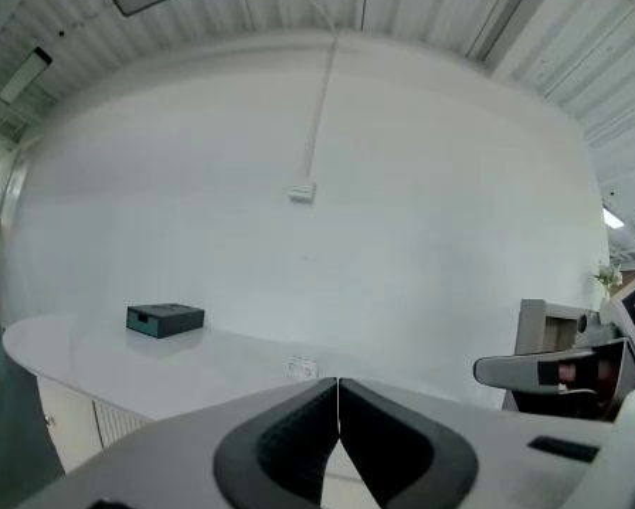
Seen from the camera, the spot at (292, 274) lies at a depth of 78 cm.
The photo places the spot at (179, 340) at a depth of 56 cm.
The z-distance from the camera to the spot at (213, 187) is 87 cm.
